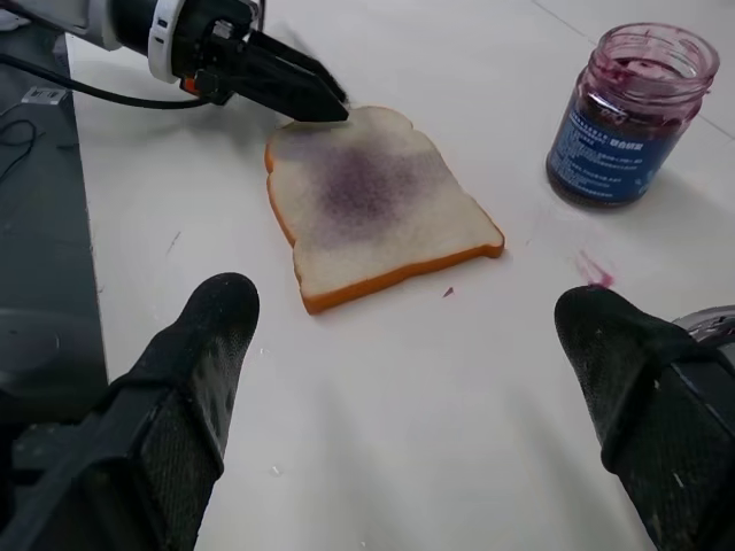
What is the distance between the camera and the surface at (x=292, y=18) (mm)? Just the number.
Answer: 385
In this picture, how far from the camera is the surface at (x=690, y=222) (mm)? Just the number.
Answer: 249
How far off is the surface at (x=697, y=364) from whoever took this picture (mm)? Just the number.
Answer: 68
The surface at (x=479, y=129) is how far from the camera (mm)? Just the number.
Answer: 299
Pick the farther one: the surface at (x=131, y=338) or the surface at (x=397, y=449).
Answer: surface at (x=131, y=338)
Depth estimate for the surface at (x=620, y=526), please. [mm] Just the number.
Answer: 167
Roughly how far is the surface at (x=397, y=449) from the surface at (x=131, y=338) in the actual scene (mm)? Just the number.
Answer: 138
